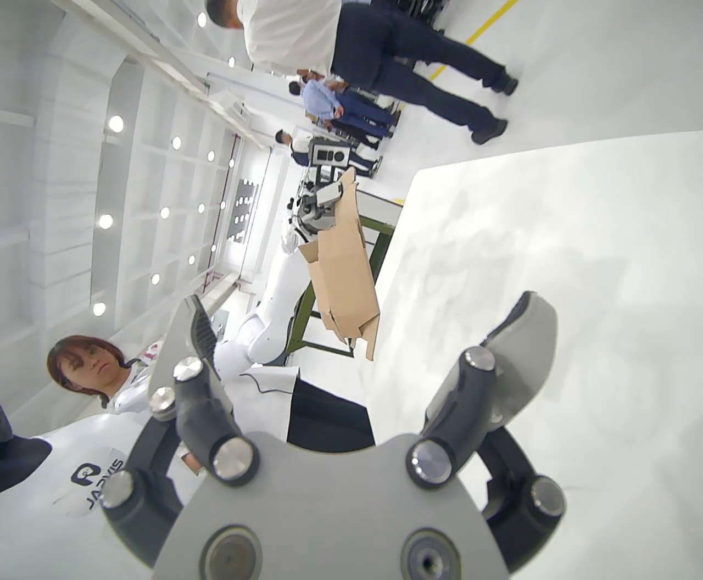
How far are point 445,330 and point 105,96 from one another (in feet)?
18.982

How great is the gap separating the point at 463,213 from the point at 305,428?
0.816m

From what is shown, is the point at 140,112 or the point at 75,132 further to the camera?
the point at 140,112

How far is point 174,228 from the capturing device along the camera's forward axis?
567.1cm

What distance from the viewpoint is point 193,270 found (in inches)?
259.47

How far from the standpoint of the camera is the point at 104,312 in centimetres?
467.9

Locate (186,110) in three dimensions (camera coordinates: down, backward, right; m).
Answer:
(-3.361, -5.024, -3.218)

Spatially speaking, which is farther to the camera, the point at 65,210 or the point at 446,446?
the point at 65,210

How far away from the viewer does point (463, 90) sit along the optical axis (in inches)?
70.69

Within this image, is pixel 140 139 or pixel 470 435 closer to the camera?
pixel 470 435

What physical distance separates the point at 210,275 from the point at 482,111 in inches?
280.21

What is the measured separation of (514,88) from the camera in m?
1.276

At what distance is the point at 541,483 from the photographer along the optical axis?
0.205 ft

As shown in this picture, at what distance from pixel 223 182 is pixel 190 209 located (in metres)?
1.203

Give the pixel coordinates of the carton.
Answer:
[343, 269]

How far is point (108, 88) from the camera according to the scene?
3627mm

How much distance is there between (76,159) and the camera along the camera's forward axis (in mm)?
3632

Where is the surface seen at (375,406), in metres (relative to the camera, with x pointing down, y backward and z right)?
(0.301, -0.597, 0.068)
